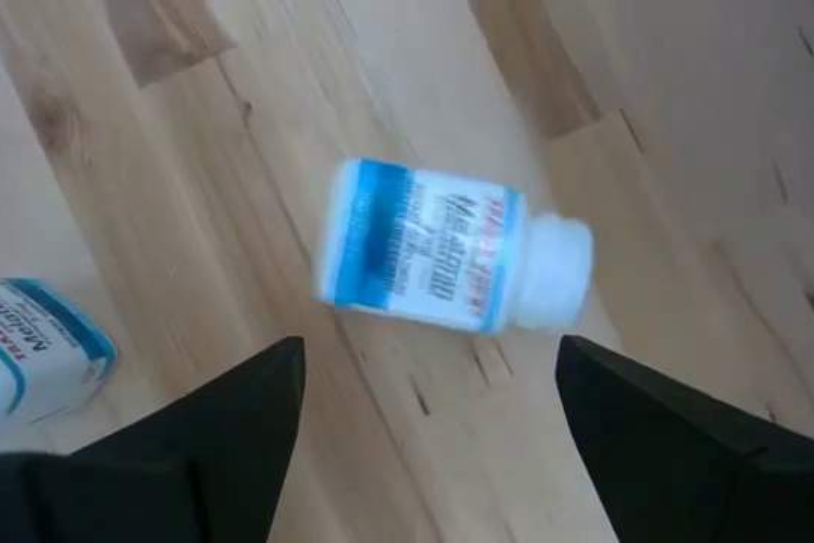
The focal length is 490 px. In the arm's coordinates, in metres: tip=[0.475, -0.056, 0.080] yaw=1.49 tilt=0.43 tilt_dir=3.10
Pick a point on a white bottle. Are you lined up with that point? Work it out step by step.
White bottle: pixel (6, 353)
Where the gripper would land: (422, 338)
Error right in the image ≈ -0.120 m
Error up in the image ≈ -0.002 m
Image right, in the arm's axes = (cos(yaw), sin(yaw)) = (cos(1.49), sin(1.49)) = (0.081, 0.997)
Image up, in the arm's axes = (-sin(yaw), cos(yaw)) = (-0.997, 0.081)
Move = error right · image right + error up · image up = -0.120 · (0.081, 0.997) + (-0.002) · (-0.997, 0.081) = (-0.008, -0.120) m
New position = tip + move = (0.475, -0.056) + (-0.008, -0.120) = (0.467, -0.176) m
Distance to move = √((-0.008)² + (-0.120)²) = 0.120 m
Lined up (within 0.02 m)? 0.120 ≥ 0.02, so no
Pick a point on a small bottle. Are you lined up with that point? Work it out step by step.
Small bottle: pixel (437, 257)
Where the gripper would land: (422, 338)
Error right in the image ≈ 0.003 m
Error up in the image ≈ 0.027 m
Image right, in the arm's axes = (cos(yaw), sin(yaw)) = (cos(1.49), sin(1.49)) = (0.081, 0.997)
Image up, in the arm's axes = (-sin(yaw), cos(yaw)) = (-0.997, 0.081)
Move = error right · image right + error up · image up = 0.003 · (0.081, 0.997) + 0.027 · (-0.997, 0.081) = (-0.027, 0.005) m
New position = tip + move = (0.475, -0.056) + (-0.027, 0.005) = (0.448, -0.051) m
Distance to move = √((-0.027)² + 0.005²) = 0.027 m
Lined up (within 0.02 m)? 0.027 ≥ 0.02, so no
